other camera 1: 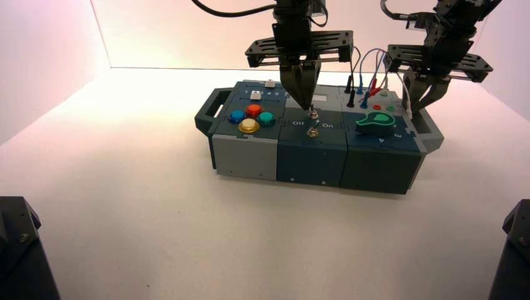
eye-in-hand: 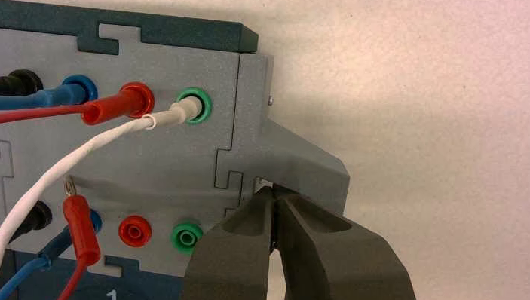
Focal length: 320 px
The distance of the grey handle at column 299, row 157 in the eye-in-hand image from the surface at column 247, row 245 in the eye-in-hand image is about 5.3 centimeters.
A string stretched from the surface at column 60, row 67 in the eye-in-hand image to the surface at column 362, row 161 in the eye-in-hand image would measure 17.6 centimeters.
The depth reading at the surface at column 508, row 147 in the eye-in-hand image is 20.5 centimeters.
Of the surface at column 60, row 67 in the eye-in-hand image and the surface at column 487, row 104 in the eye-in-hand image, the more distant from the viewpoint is the surface at column 487, row 104 in the eye-in-hand image.
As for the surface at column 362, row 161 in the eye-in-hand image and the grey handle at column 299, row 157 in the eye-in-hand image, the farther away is the surface at column 362, row 161 in the eye-in-hand image.
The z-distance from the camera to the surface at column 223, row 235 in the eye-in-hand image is 8.4 centimeters.
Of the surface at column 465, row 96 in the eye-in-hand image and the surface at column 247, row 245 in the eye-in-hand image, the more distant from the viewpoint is the surface at column 465, row 96 in the eye-in-hand image.
